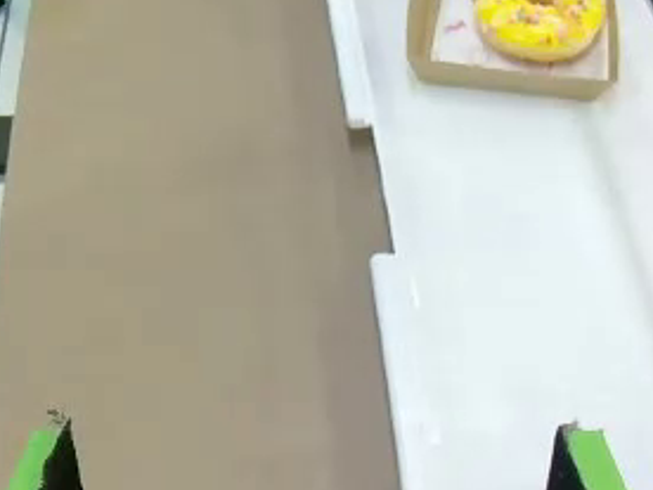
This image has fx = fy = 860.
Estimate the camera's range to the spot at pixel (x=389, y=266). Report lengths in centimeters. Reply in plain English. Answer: The distance from the camera to the spot at pixel (x=389, y=266) is 48.8 cm.
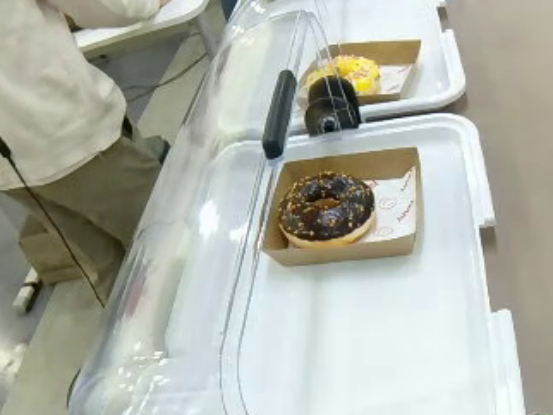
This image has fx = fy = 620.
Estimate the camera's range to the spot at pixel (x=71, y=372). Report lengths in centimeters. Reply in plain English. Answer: The distance from the camera to the spot at pixel (x=71, y=372) is 176.7 cm.
